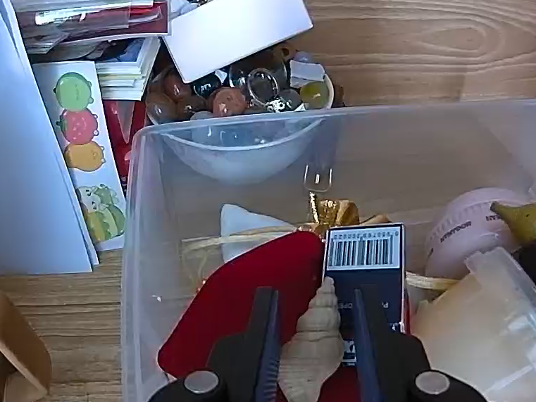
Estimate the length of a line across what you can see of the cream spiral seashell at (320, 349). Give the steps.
Actual size ≈ 1.6 cm
Endpoints: (294, 335), (341, 361)
Apparent size = sqrt((341 - 294)^2 + (361 - 335)^2) = 54 px
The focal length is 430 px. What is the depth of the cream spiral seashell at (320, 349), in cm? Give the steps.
Depth = focal length * actual size / apparent size = 430 * 1.6 / 54 = 12.7 cm
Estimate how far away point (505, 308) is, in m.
0.117
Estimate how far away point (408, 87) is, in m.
0.335
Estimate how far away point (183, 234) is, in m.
0.225
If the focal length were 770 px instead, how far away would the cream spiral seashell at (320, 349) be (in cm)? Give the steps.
Depth = focal length * actual size / apparent size = 770 * 1.6 / 54 = 22.8 cm
